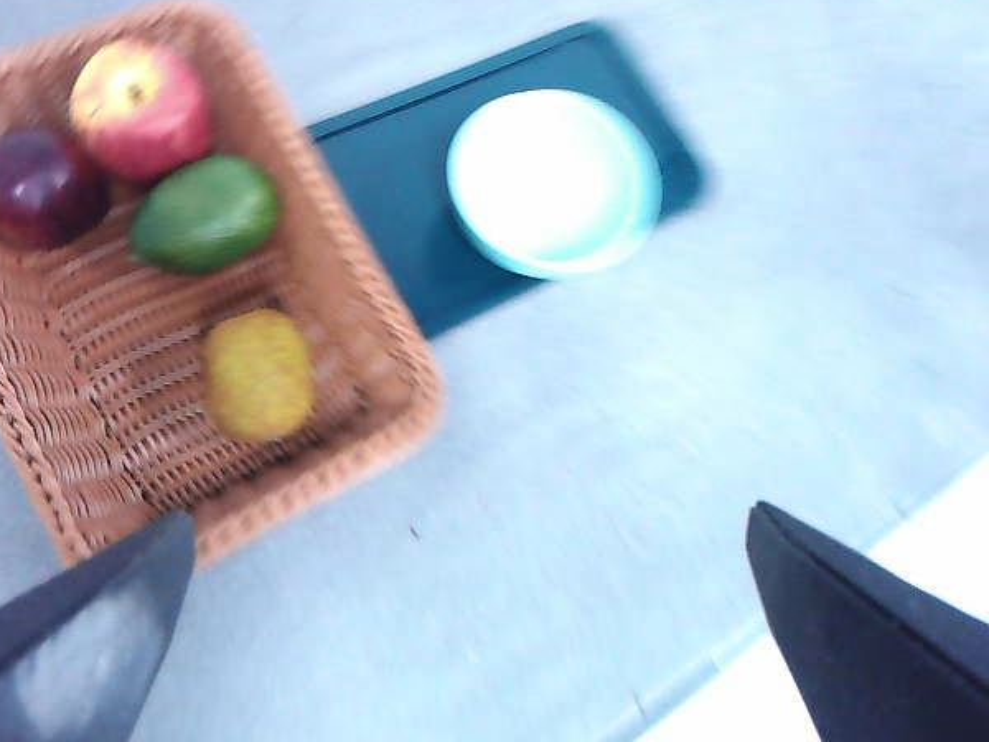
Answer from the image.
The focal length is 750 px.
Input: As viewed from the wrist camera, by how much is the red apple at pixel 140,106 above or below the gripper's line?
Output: Moving 2.0 in up aligns it.
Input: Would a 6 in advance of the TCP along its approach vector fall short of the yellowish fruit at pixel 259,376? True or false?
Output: True.
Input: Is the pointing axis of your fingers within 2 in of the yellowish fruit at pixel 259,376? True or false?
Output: False.
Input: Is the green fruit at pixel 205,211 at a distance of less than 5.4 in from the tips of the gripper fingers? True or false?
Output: False.
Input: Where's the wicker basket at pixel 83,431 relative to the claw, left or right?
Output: Hmm, left.
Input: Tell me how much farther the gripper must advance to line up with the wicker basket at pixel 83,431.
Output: Approx. 9.7 in.
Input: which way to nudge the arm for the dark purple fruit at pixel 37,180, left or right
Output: Pretty sure it's left.
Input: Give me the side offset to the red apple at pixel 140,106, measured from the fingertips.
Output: 6.9 in left, roughly.
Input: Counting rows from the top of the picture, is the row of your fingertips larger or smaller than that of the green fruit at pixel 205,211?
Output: The row number is larger for the fingertips.
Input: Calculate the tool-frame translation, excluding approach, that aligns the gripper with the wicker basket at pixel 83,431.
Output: It's 8.0 in left and 4.2 in down.
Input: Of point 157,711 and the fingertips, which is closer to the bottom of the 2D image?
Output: Point 157,711 is closer to the bottom edge than the fingertips.
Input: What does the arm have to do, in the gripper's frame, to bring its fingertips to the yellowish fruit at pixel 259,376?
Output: It's 4.4 in left, 3.1 in down and 9.8 in forward in the gripper's frame.
